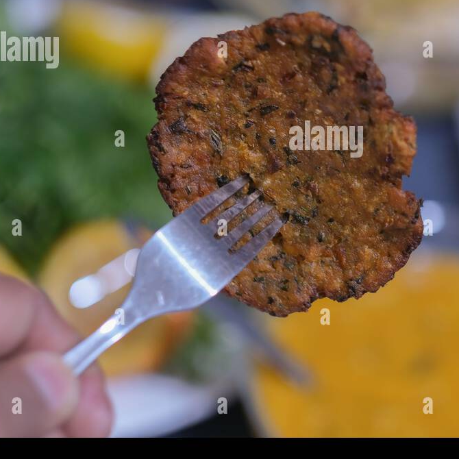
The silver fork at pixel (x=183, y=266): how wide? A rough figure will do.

2 cm

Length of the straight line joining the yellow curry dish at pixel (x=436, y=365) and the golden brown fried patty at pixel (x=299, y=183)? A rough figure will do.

23 cm

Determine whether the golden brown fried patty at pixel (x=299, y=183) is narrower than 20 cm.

yes

